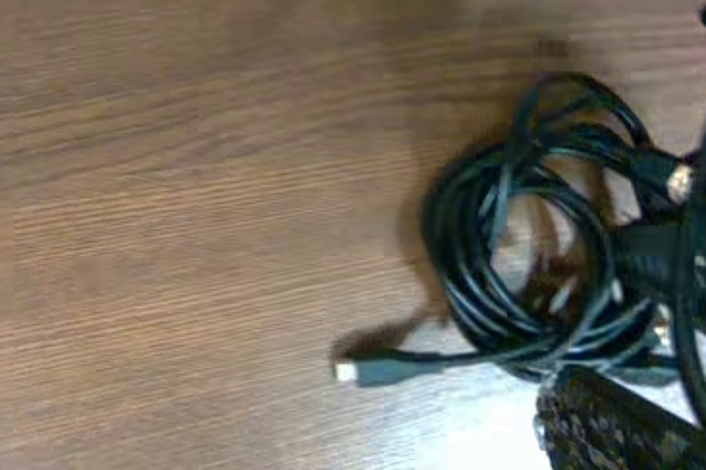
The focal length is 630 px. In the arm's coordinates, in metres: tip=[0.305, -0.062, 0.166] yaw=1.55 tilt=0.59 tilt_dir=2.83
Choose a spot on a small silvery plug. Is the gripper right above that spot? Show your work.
Small silvery plug: at (361, 374)
Where the gripper would land: (179, 292)
Offset right in the image ≈ 0.083 m
Offset up in the image ≈ -0.037 m
Image right, in the arm's axes = (cos(yaw), sin(yaw)) = (cos(1.55), sin(1.55)) = (0.021, 1.000)
Image up, in the arm's axes = (-sin(yaw), cos(yaw)) = (-1.000, 0.021)
Move = offset right × image right + offset up × image up = 0.083 × (0.021, 1.000) + (-0.037) × (-1.000, 0.021) = (0.039, 0.082) m
Goal = tip + move = (0.305, -0.062) + (0.039, 0.082) = (0.344, 0.020) m
Length of the move = √(0.039² + 0.082²) = 0.091 m
Lined up (within 0.02 m)? 0.091 ≥ 0.02, so no
